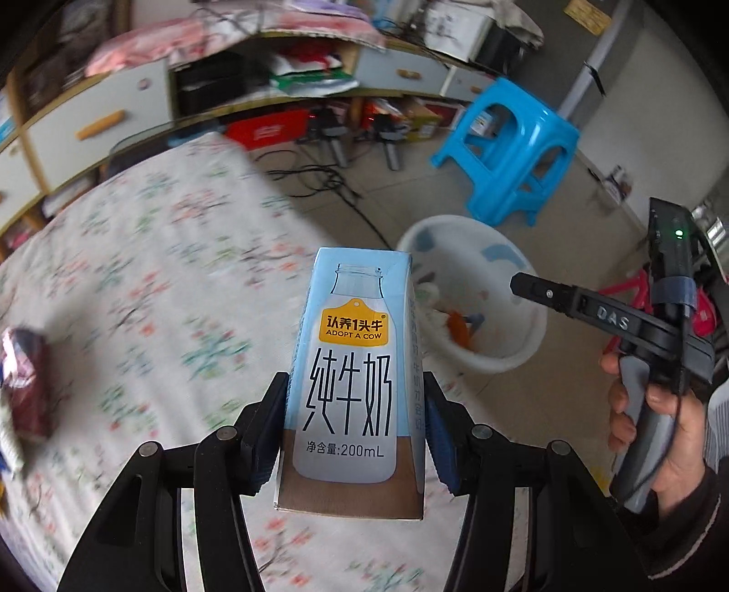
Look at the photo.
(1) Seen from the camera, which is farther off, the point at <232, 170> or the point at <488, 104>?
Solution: The point at <488, 104>.
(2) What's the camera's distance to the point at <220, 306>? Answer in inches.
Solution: 7.2 inches.
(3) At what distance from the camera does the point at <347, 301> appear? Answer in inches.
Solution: 4.4 inches.
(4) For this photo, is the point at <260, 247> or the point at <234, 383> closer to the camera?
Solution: The point at <234, 383>.
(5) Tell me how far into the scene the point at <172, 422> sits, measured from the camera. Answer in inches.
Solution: 5.5 inches.
